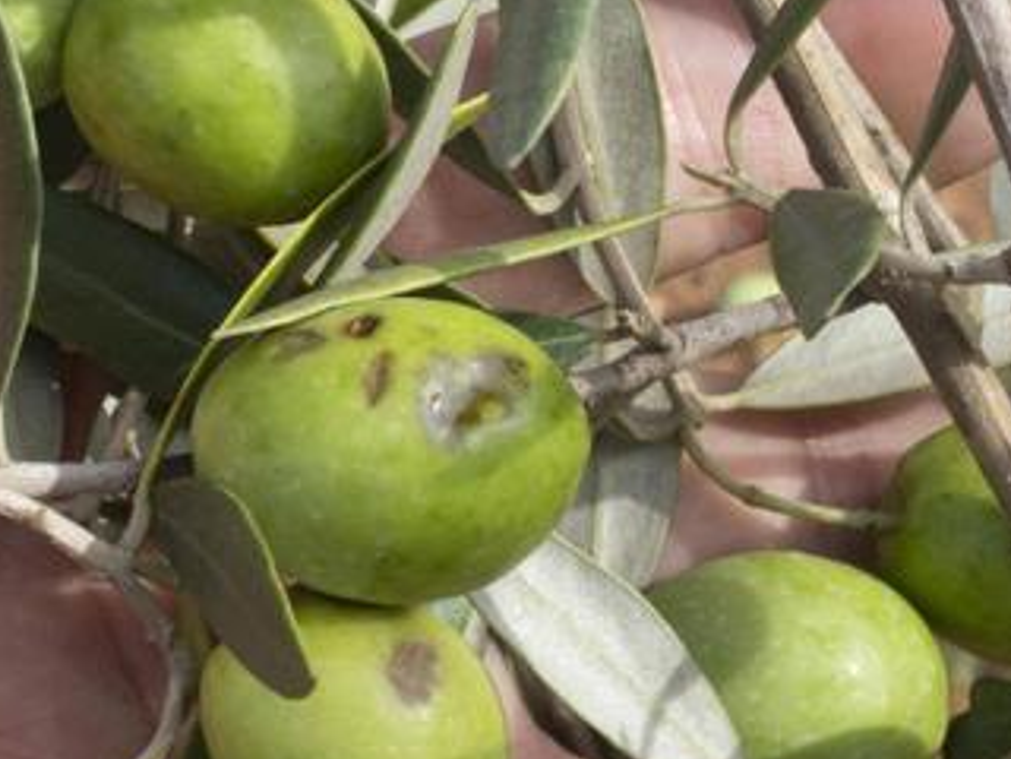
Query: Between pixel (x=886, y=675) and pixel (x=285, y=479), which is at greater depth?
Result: Pixel (x=886, y=675) is farther.
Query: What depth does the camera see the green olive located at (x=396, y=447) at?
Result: It's roughly 22.5 cm from the lens.
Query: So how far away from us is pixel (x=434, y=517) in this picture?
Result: It's 22.6 cm away.
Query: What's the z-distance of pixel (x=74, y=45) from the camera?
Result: The camera is 25.0 cm from pixel (x=74, y=45).
